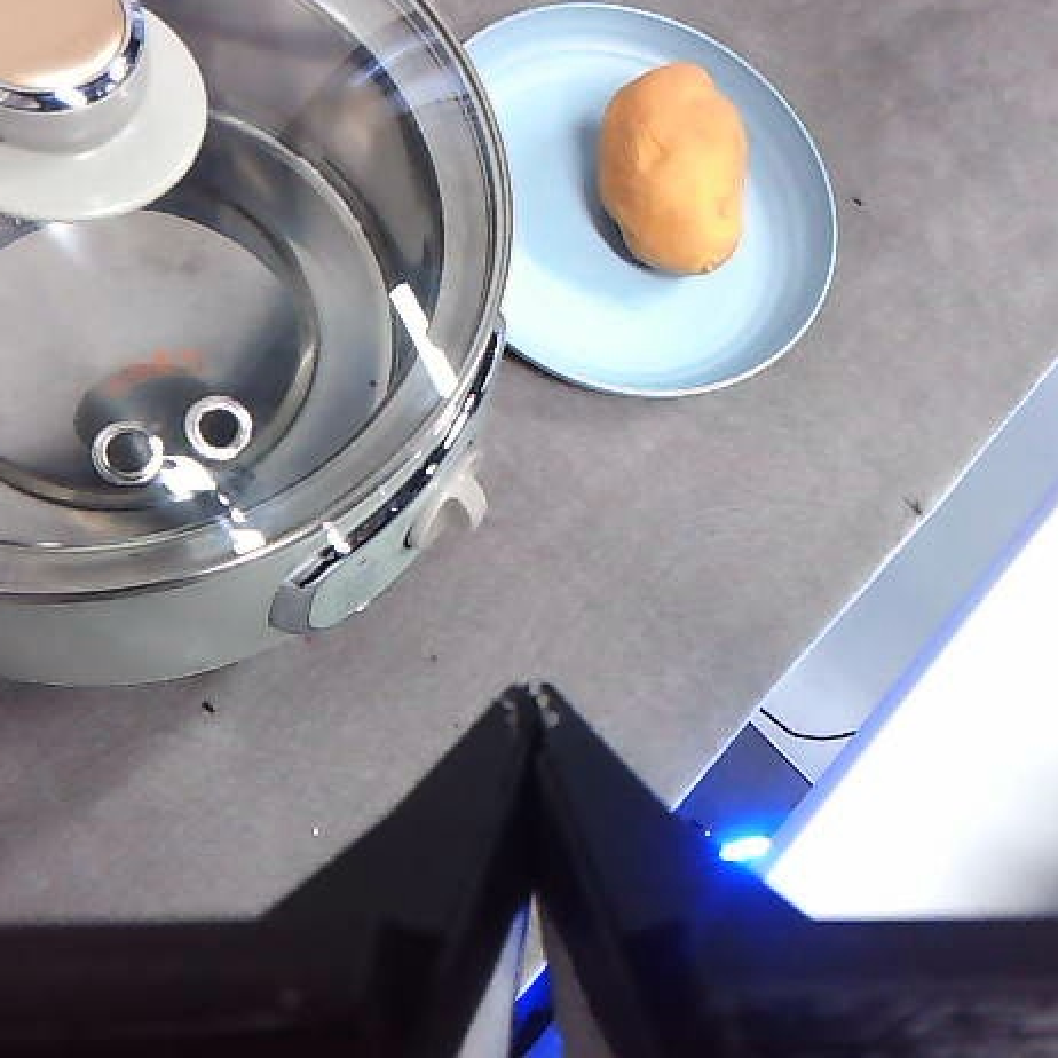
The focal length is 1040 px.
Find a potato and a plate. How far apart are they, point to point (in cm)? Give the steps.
Potato: pixel (674, 136), depth ≈ 43.4 cm
Plate: pixel (608, 324), depth ≈ 46.2 cm
Offset across the image ≈ 7.7 cm
Depth offset = 46.2 − 43.4 = 2.8 cm
Straight-line distance = √(offset across the image² + depth offset²) = √(7.7² + 2.8²) = 8.2 cm
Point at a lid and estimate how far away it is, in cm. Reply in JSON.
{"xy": [138, 395], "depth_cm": 36.4}
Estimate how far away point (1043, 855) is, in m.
0.43
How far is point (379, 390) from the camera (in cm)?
35.2
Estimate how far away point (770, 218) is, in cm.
49.7
